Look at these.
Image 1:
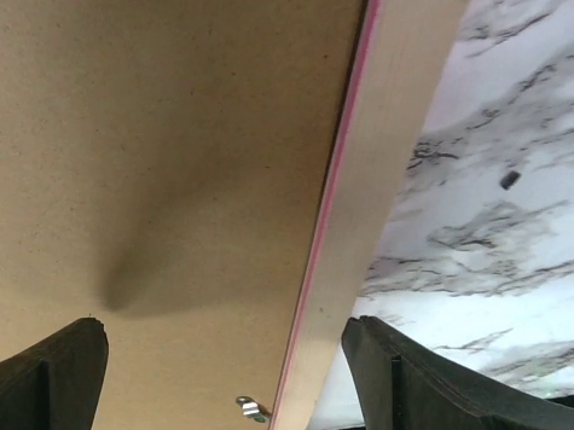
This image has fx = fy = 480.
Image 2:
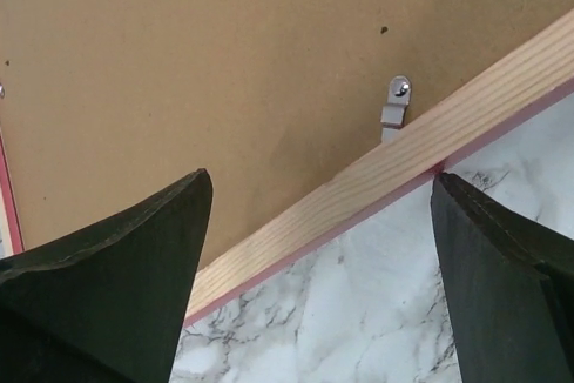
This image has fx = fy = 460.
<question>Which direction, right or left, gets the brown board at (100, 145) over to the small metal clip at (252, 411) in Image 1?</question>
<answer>Right</answer>
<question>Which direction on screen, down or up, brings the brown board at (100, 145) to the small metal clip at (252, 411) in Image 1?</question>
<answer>Down</answer>
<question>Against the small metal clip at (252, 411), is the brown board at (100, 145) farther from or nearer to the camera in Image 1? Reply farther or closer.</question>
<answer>Closer</answer>
